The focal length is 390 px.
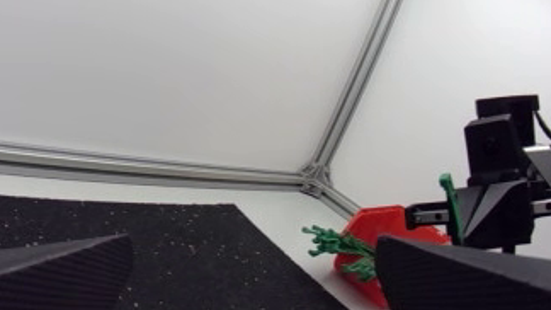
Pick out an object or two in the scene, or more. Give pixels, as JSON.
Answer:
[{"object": "red box", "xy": [378, 227]}]

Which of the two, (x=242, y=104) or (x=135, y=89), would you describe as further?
(x=242, y=104)

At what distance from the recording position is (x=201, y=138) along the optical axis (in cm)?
77.9

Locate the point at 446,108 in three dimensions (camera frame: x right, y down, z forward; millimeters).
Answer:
(411, -109, 858)

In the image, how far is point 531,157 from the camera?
31.6cm

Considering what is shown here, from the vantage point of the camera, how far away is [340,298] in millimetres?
597

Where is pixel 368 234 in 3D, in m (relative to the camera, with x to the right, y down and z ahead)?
(0.179, 0.152, 0.718)

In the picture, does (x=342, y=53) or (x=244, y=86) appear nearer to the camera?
(x=244, y=86)

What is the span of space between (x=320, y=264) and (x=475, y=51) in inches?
23.88

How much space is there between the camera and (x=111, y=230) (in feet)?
1.575

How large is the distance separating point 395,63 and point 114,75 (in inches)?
27.25

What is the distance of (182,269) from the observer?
47.7 centimetres

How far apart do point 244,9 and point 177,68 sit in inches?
6.82

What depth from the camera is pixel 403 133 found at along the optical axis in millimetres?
927

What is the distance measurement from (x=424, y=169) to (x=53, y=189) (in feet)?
2.586

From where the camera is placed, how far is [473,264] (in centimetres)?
6.4

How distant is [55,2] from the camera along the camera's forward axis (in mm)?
469

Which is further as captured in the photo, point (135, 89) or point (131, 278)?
point (135, 89)
